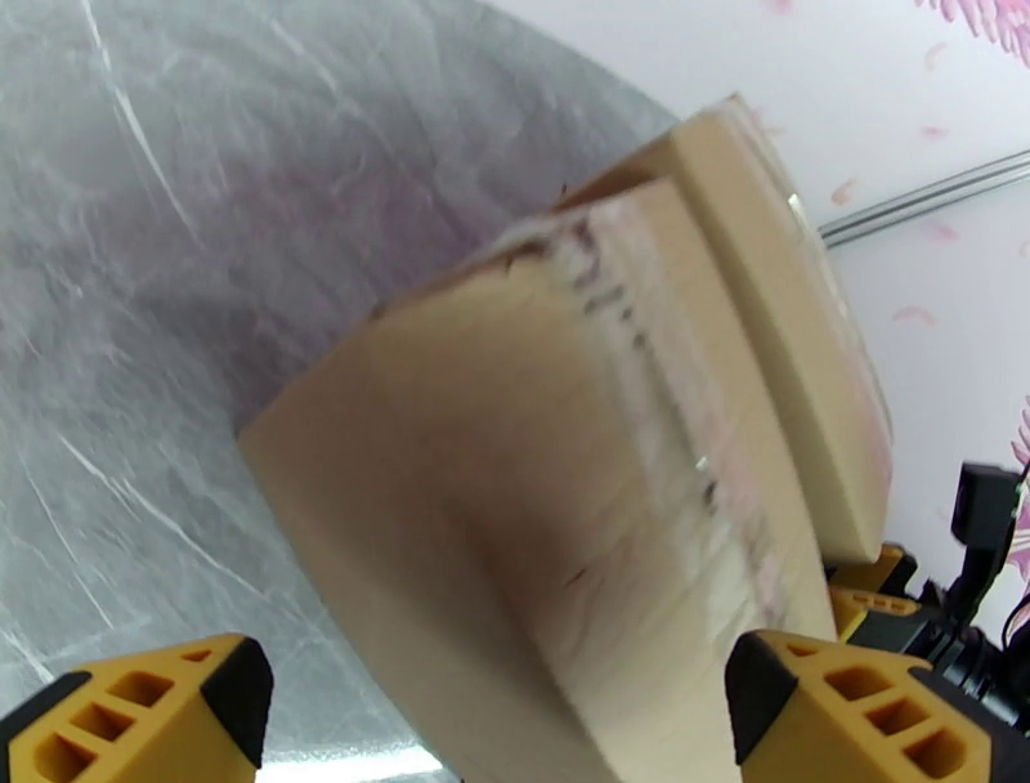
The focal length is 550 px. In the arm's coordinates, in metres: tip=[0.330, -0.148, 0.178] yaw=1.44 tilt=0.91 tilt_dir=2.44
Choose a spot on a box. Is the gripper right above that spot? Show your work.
Box: pixel (531, 484)
Spot straight below the gripper: (292, 581)
Gap right in the image ≈ 0.010 m
Gap up in the image ≈ 0.036 m
Image right, in the arm's axes = (cos(yaw), sin(yaw)) = (cos(1.44), sin(1.44)) = (0.130, 0.991)
Image up, in the arm's axes = (-sin(yaw), cos(yaw)) = (-0.991, 0.130)
Move = gap right × image right + gap up × image up = 0.010 × (0.130, 0.991) + 0.036 × (-0.991, 0.130) = (-0.034, 0.015) m
Goal = tip + move = (0.330, -0.148) + (-0.034, 0.015) = (0.296, -0.133) m
Length of the move = √((-0.034)² + 0.015²) = 0.037 m
Lined up (within 0.02 m)? 0.037 ≥ 0.02, so no
